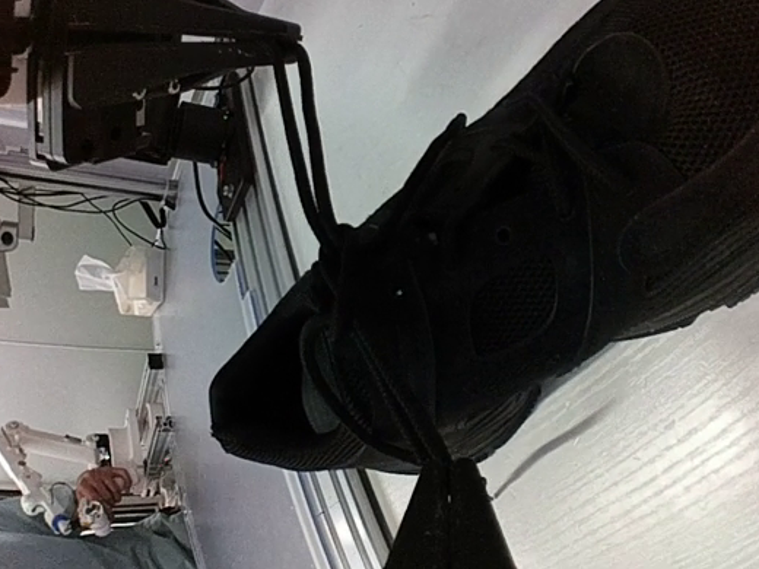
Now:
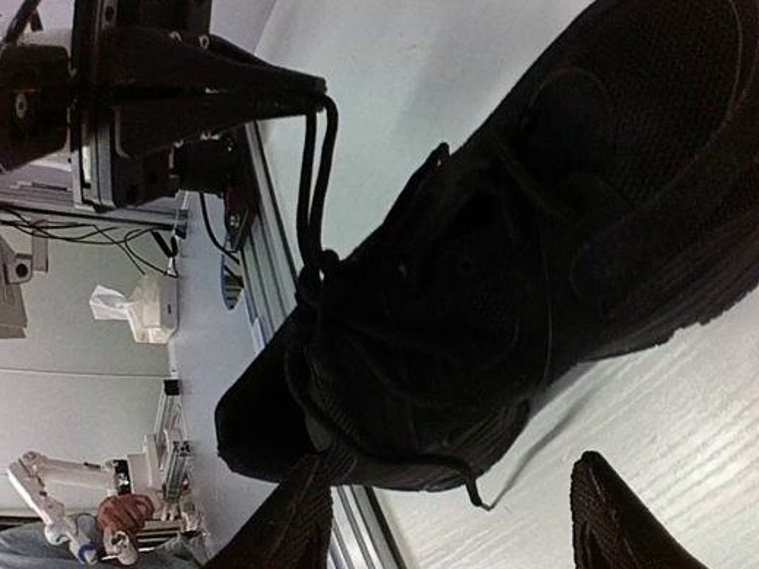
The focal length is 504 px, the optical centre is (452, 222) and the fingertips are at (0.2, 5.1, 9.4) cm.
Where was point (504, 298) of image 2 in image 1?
[541, 267]
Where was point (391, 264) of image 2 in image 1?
[420, 232]
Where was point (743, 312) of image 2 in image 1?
out of view
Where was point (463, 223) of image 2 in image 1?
[498, 186]
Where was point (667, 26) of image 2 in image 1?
out of view
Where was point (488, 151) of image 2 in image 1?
[526, 114]
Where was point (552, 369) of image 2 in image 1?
[587, 348]
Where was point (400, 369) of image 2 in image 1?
[424, 344]
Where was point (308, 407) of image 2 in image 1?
[318, 385]
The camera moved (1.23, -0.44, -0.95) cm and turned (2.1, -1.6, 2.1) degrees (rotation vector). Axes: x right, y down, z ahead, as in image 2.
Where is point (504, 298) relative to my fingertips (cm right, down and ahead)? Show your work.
Same point in image 1: (541, 267)
Lens distortion: small
Without the rotation = (541, 267) rotated by (-2.1, 1.6, -2.1) degrees = (558, 282)
Shift in x = 558 - 504 = 54 px
Pixels from centre = 558 - 452 = 106 px
Depth = (focal length * move right - pixels from centre * move ahead) / shift = (504 * 1.23 - 106 * (-0.95)) / 54 = (619.92 - (-100.7)) / 54 = 720.62 / 54 = 13.3 cm
Right of the camera = (x - centre x) * depth / focal length = (504 - 452) * 13.3 / 504 = 1.4 cm
Down from the camera = (y - centre y) * depth / focal length = (298 - 222) * 13.3 / 504 = 2.0 cm
From the fingertips = (right, down, depth) - fingertips = (1.4, 2.0, 13.3) - (0.2, 5.1, 9.4) = (1.2, -3.1, 3.9) cm
Would closing now pinch that exact spot? no
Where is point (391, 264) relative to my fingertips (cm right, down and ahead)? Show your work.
Same point in image 1: (420, 232)
Lens distortion: small
Without the rotation = (420, 232) rotated by (-2.1, 1.6, -2.1) degrees = (435, 251)
Shift in x = 435 - 391 = 44 px
Pixels from centre = 435 - 452 = -17 px
Depth = (focal length * move right - pixels from centre * move ahead) / shift = (504 * 1.23 - (-17) * (-0.95)) / 44 = (619.92 - 16.15) / 44 = 603.77 / 44 = 13.7 cm
Right of the camera = (x - centre x) * depth / focal length = (391 - 452) * 13.7 / 504 = -1.7 cm
Down from the camera = (y - centre y) * depth / focal length = (264 - 222) * 13.7 / 504 = 1.1 cm
From the fingertips = (right, down, depth) - fingertips = (-1.7, 1.1, 13.7) - (0.2, 5.1, 9.4) = (-1.9, -4.0, 4.3) cm
Would closing now pinch that exact spot? no
